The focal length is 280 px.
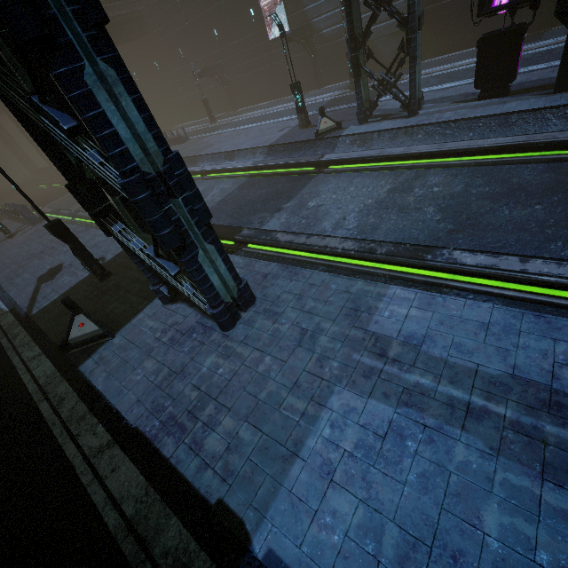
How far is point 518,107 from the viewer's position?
1068 centimetres

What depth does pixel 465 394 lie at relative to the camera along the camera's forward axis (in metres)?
4.12

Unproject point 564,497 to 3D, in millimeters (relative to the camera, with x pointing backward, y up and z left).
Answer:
(-3088, -2321, -3044)

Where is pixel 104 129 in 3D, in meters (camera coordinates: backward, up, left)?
(-3.97, 2.17, 2.51)

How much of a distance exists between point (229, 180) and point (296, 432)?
17.3 meters

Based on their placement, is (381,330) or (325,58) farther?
(325,58)

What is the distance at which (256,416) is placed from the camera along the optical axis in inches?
191

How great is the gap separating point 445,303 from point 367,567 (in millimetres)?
4145

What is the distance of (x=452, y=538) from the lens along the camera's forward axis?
3.12 meters

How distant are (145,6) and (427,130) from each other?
134 ft

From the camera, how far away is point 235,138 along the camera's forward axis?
22500 mm

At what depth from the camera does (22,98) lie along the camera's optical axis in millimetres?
4555

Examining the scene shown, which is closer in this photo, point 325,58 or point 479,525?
point 479,525

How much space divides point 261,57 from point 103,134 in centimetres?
3291

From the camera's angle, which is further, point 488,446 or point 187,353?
point 187,353

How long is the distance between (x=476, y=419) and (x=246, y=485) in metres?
3.35

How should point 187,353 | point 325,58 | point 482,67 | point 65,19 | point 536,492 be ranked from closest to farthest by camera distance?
1. point 536,492
2. point 65,19
3. point 187,353
4. point 482,67
5. point 325,58

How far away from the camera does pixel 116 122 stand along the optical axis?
405 centimetres

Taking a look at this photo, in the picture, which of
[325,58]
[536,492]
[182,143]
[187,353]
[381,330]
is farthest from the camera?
[182,143]

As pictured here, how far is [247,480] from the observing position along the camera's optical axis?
417 centimetres

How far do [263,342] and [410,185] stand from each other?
9006 millimetres

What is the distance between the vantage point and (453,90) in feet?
47.6

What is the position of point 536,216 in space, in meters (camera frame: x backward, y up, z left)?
(-7.82, 1.87, -6.95)
